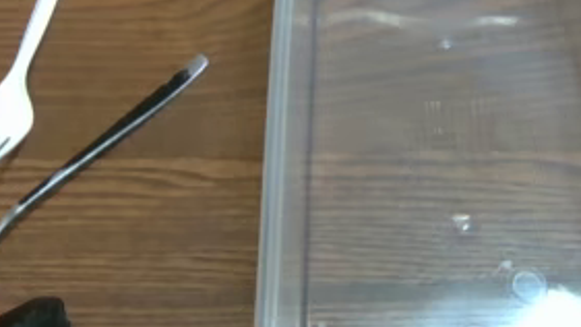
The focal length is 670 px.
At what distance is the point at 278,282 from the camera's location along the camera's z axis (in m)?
0.239

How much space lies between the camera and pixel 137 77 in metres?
0.394

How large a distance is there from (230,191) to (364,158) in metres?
0.071

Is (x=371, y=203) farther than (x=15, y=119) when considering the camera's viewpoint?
No

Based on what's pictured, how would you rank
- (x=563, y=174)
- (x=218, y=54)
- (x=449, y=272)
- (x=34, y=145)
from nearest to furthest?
(x=449, y=272), (x=563, y=174), (x=34, y=145), (x=218, y=54)

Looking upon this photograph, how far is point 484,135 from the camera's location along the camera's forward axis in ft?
1.192

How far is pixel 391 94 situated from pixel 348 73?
0.028 meters

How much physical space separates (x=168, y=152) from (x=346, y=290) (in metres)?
0.120

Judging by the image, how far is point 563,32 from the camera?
39.6cm

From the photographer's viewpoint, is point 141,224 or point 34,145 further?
point 34,145

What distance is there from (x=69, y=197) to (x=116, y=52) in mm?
93

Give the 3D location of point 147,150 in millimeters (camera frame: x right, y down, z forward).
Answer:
(-73, -8, 369)

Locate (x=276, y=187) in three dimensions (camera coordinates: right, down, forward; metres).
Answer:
(-0.004, 0.008, 0.245)

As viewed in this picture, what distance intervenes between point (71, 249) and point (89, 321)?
0.038m

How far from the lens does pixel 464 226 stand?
338 mm

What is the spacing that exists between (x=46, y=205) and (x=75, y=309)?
0.057 metres

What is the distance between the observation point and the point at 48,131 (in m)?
0.379

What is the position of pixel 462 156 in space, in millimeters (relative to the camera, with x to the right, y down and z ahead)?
(93, -4, 358)

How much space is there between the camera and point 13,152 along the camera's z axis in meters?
0.374

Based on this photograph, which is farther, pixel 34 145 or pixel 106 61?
pixel 106 61

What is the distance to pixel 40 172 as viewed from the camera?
1.203ft

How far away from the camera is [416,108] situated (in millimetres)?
374

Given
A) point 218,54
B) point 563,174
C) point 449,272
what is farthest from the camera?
point 218,54
